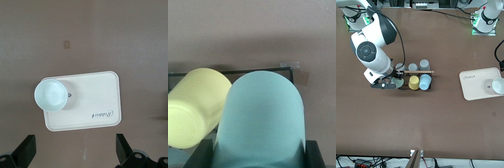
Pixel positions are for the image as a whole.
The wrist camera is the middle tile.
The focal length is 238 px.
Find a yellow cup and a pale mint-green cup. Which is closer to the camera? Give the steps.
Yellow cup: at (192, 107), depth ≈ 24.3 cm
Pale mint-green cup: at (259, 119), depth ≈ 14.9 cm
Depths: 14.9 < 24.3
Closer: pale mint-green cup
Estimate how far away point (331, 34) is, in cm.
36.5
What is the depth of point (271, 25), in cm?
36.9
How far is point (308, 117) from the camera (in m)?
0.40
